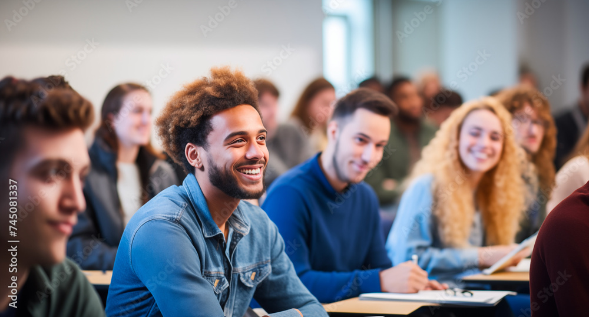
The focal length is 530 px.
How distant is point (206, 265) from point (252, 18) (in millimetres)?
4292

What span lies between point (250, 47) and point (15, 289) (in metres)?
4.46

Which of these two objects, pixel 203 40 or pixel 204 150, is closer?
pixel 204 150

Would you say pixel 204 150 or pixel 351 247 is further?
pixel 351 247

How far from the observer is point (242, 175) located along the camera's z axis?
5.32ft

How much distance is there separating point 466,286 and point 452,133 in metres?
0.89

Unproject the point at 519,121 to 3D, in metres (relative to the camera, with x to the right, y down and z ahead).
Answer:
(1.47, -0.24, 3.43)

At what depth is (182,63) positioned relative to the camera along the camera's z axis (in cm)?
478

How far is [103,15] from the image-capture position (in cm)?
414

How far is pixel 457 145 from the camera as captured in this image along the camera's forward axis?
2961mm

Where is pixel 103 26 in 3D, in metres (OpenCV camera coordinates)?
(-1.52, -1.05, 4.16)

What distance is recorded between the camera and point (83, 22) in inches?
158

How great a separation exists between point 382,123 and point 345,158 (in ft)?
0.77

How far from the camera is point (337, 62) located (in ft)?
24.3

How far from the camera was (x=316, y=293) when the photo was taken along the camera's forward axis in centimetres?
206

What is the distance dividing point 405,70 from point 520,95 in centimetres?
452

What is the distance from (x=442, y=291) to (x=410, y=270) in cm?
15

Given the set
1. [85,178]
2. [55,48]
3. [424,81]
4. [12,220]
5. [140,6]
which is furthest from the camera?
[424,81]

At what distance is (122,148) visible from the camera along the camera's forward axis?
3.02m

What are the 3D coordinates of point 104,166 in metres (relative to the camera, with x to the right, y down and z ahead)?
(-1.06, 0.04, 2.92)

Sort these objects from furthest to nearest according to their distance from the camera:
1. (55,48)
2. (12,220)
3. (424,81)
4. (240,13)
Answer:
(424,81) → (240,13) → (55,48) → (12,220)

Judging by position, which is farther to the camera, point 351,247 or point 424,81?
point 424,81

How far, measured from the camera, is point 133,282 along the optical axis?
1479mm
